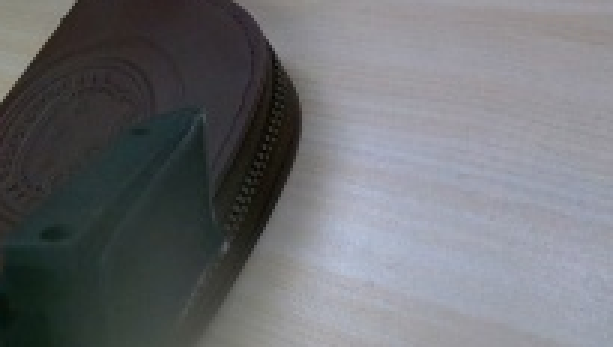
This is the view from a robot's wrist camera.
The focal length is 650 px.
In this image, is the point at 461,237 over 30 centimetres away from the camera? No
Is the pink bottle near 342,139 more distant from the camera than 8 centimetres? I don't see a pink bottle.
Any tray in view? No
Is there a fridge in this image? No
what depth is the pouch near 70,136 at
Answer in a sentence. The picture puts the pouch near 70,136 at a depth of 17.6 centimetres.
